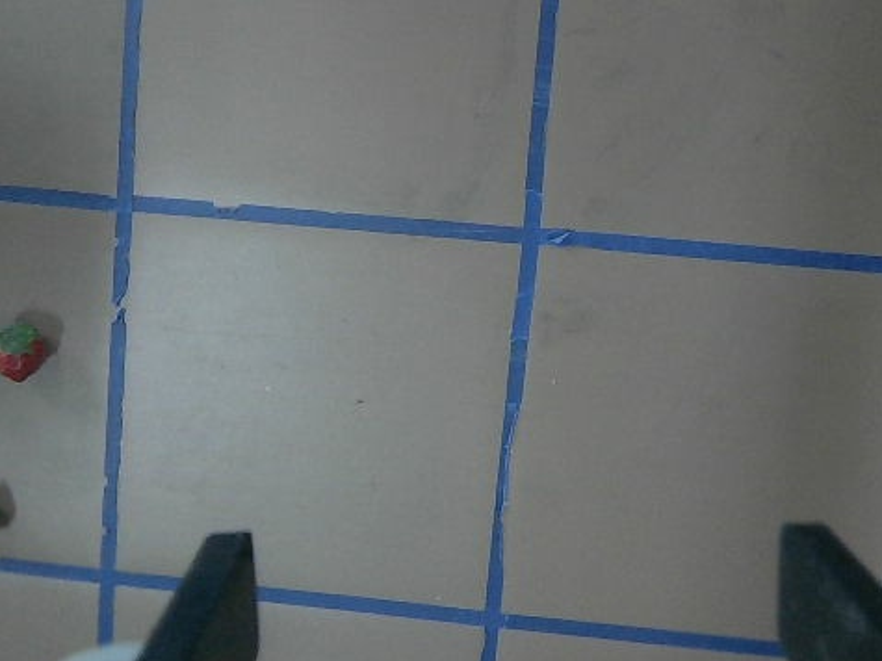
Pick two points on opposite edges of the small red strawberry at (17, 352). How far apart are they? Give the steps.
Real size: about 3.0 cm
Opposite edges: (1, 331), (32, 372)
Size in pixels = sqrt((32 - 1)^2 + (372 - 331)^2) = 51 px
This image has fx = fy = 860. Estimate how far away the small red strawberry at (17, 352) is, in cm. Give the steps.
Distance = focal length * real size / size in pixels = 860 * 3.0 / 51 = 50.6 cm
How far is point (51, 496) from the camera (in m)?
0.535
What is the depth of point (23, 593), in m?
0.541
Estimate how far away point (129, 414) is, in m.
0.529
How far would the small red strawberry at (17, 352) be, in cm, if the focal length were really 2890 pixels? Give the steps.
Distance = focal length * real size / size in pixels = 2890 * 3.0 / 51 = 170.0 cm
